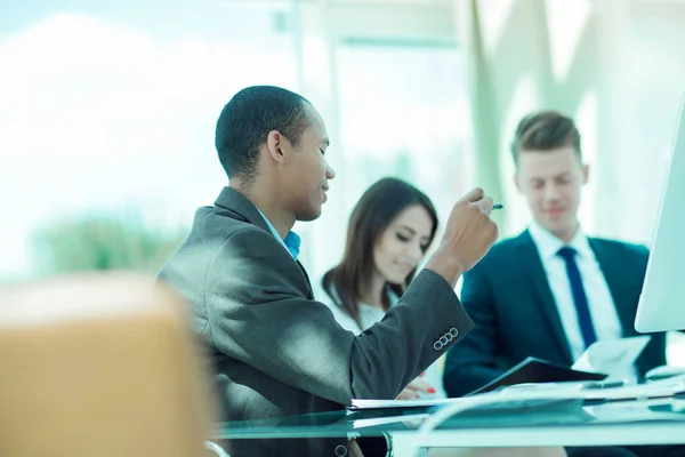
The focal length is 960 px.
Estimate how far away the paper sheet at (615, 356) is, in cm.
213.7
